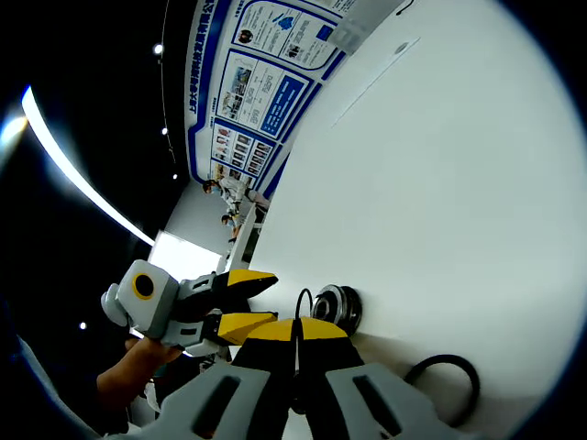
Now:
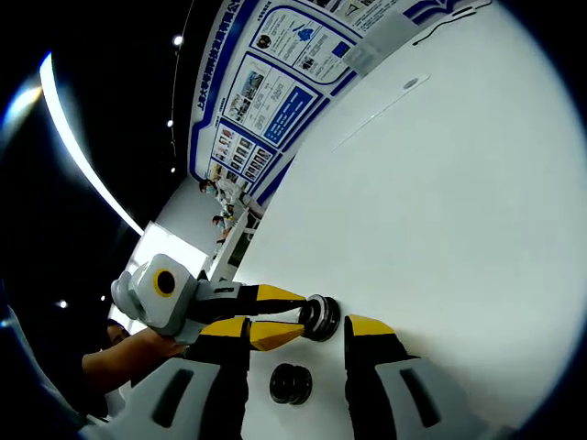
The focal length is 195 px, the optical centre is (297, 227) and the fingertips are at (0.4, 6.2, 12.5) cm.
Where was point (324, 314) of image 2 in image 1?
[342, 308]
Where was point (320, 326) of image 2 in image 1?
[340, 322]
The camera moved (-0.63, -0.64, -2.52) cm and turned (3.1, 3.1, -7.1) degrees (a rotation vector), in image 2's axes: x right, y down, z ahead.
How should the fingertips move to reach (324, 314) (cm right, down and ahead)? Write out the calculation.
Same point in image 1: (342, 308)
Lens distortion: too large to triangulate
Depth by eye ≈ 14.6 cm
Right of the camera ≈ 2.2 cm
Down from the camera ≈ 7.1 cm
From the fingertips = (right, down, depth) - fingertips = (2.2, 7.1, 14.6) - (0.4, 6.2, 12.5) = (1.8, 0.9, 2.1) cm
Between the fingers? no
